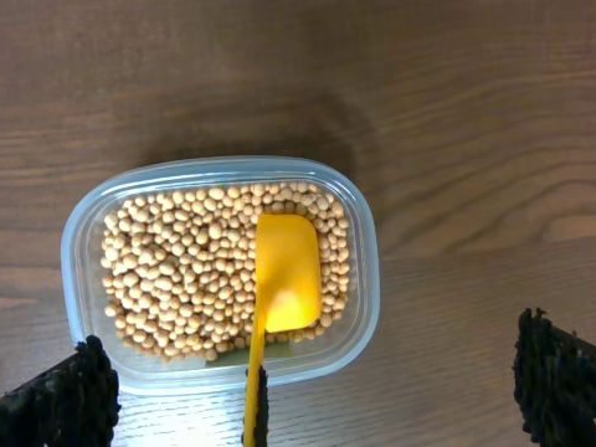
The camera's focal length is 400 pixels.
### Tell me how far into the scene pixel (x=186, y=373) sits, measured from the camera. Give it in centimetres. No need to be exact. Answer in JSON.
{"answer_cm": 22}

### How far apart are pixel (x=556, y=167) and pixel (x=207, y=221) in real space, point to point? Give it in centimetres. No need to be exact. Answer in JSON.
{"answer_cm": 26}

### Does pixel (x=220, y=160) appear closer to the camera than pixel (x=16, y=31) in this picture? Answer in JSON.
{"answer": true}

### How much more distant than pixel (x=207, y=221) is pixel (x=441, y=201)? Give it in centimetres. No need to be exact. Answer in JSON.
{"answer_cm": 7}

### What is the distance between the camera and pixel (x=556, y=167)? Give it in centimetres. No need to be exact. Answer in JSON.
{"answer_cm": 30}

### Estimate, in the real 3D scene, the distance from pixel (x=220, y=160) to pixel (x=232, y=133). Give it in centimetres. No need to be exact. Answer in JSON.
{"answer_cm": 7}

